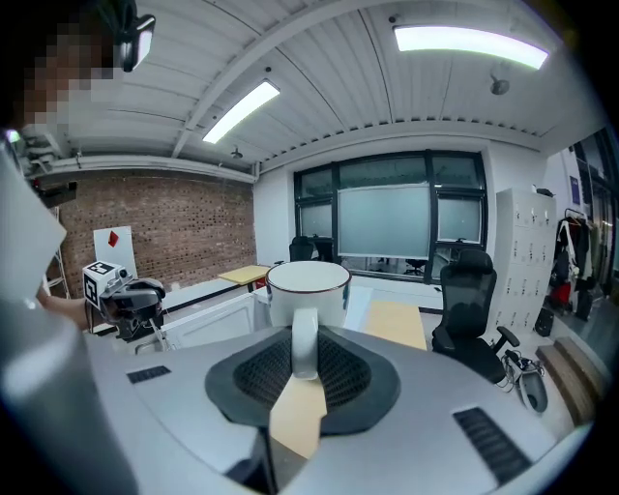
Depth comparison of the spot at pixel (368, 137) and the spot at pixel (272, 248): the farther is the spot at pixel (272, 248).
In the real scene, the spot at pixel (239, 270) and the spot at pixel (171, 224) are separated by 5.1ft, point to point.
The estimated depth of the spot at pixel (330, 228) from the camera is 9.6ft.
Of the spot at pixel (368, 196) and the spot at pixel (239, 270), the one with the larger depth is the spot at pixel (368, 196).
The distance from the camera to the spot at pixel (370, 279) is 8.1ft.
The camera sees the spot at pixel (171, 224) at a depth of 6.6ft.
